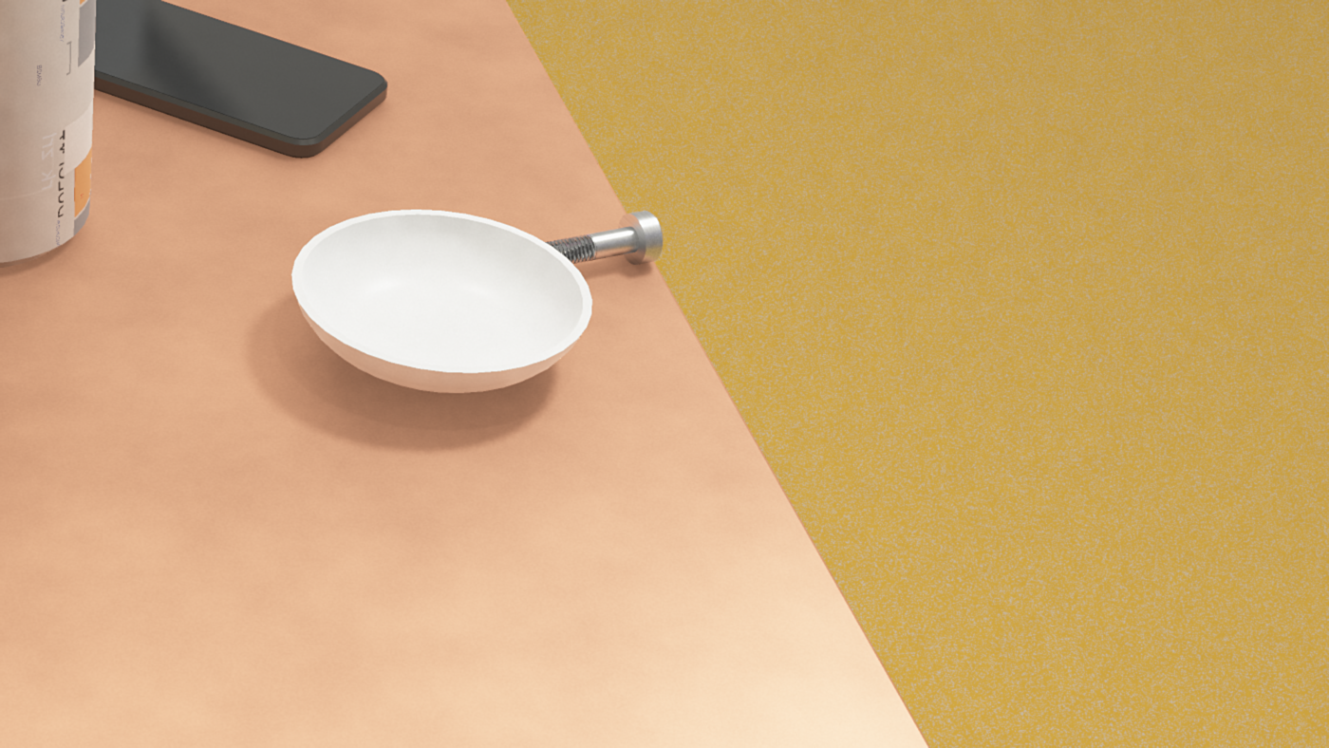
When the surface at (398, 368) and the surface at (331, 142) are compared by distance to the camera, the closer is the surface at (398, 368).
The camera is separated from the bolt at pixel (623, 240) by 33.5 inches.
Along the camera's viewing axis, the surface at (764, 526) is 29.2 inches out.
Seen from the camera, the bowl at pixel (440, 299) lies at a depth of 32.0 inches.
